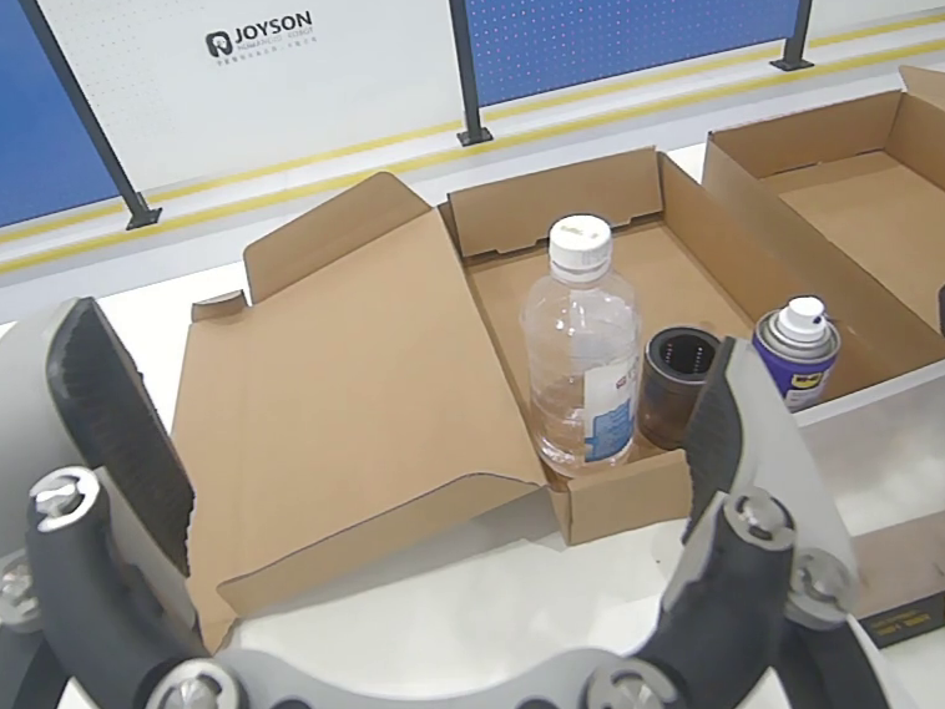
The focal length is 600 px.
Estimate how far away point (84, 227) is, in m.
2.513
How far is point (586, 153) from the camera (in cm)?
222.6
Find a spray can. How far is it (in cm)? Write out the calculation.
Position in the image: (801, 343)
Edges: (780, 309), (823, 388)
Size in the image = √((823 − 780)² + (388 − 309)²) = 90 px
Physical size ≈ 5.2 cm
Depth = focal length × physical size ÷ size in the image = 600 × 5.2 ÷ 90 = 34.7 cm
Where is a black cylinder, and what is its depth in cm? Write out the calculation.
Position in the image: (678, 361)
Edges: (646, 439), (690, 328)
Size in the image = √((690 − 646)² + (439 − 328)²) = 119 px
Physical size ≈ 8.0 cm
Depth = focal length × physical size ÷ size in the image = 600 × 8.0 ÷ 119 = 40.3 cm
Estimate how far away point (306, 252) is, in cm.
56.8
